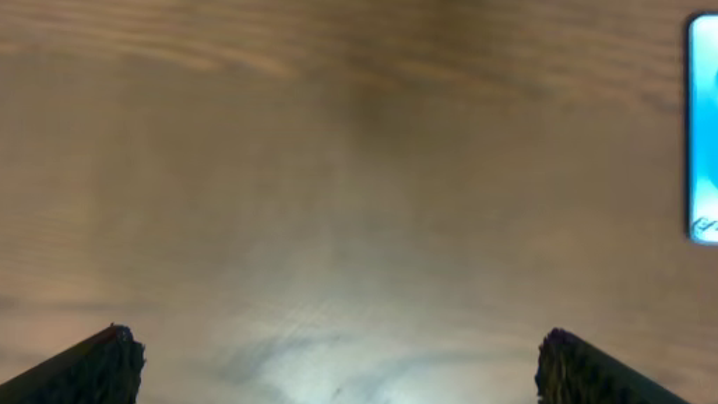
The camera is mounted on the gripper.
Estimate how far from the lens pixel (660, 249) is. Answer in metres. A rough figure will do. 0.32 m
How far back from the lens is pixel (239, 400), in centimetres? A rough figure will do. 32 cm
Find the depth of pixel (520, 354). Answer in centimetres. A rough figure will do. 32 cm
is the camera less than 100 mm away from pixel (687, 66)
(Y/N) N
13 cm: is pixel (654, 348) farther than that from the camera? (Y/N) Y
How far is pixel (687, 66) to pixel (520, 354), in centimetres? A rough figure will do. 23 cm
